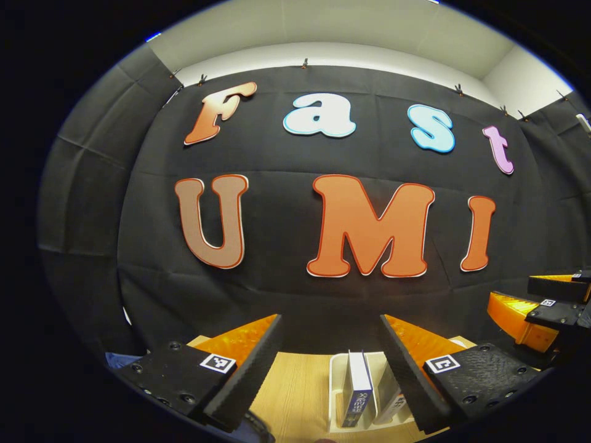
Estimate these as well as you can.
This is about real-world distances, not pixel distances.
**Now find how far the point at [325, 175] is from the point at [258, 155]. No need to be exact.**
About 222 mm

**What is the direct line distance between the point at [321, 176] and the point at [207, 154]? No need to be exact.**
About 409 mm

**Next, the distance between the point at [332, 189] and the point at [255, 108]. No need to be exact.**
About 461 mm

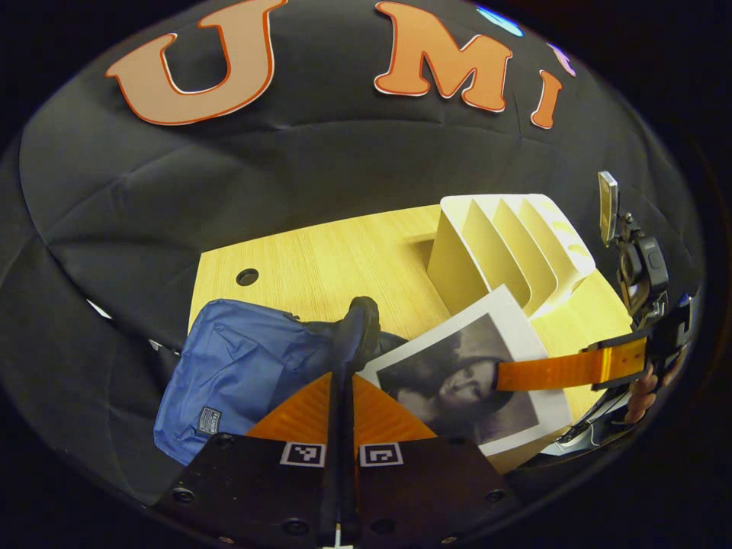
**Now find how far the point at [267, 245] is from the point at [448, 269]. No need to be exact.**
About 458 mm

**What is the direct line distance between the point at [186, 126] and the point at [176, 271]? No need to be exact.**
About 458 mm

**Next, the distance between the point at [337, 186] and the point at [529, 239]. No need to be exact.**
About 447 mm

